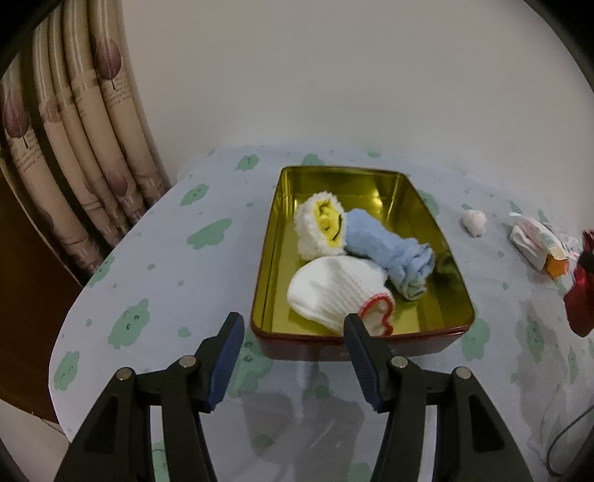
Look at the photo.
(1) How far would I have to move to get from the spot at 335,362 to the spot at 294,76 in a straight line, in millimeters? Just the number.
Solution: 479
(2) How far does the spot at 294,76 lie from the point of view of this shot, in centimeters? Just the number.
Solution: 34.7
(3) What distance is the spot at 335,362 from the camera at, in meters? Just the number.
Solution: 0.167
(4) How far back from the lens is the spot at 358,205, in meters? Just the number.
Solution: 0.308
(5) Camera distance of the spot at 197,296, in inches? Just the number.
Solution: 8.5
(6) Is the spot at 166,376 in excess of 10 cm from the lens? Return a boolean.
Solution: False
